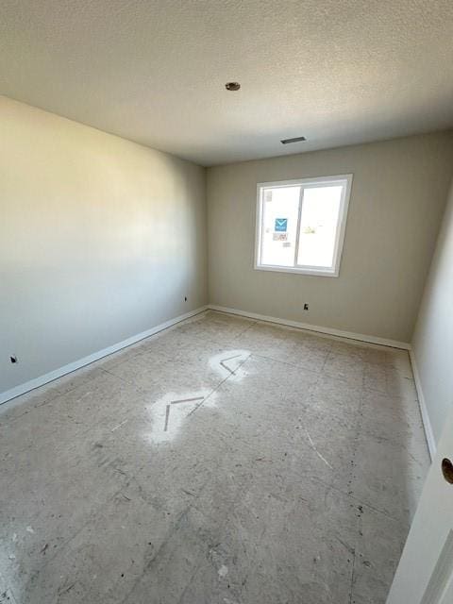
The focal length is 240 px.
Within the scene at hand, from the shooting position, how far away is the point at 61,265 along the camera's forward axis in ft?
8.29

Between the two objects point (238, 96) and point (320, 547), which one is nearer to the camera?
point (320, 547)

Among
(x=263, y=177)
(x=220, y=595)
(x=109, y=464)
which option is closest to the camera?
(x=220, y=595)

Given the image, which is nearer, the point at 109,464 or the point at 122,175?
the point at 109,464

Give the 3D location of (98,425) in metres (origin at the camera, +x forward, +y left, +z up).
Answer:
(1.98, 1.04, -1.00)

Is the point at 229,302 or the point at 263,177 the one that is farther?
the point at 229,302

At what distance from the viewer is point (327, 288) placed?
362 cm

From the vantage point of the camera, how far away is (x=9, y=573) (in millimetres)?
1121

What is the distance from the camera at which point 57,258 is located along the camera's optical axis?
2.48m

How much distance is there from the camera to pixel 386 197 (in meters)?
3.00

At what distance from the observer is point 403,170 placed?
2848 mm

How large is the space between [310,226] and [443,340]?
88.0 inches

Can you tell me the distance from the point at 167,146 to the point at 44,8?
213 cm

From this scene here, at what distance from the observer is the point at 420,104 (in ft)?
6.63

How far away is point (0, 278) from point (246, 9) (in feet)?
8.39

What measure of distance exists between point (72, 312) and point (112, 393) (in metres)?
1.01

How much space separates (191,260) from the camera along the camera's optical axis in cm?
428

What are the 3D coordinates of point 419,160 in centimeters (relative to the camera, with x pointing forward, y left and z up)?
(275, -218, 159)

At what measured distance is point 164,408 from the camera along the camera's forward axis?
7.13 ft

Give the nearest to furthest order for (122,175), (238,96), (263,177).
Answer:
(238,96) → (122,175) → (263,177)

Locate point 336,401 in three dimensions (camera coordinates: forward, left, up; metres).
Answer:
(2.29, -1.03, -0.93)

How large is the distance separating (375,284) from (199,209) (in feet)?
9.82

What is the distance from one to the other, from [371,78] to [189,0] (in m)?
1.30
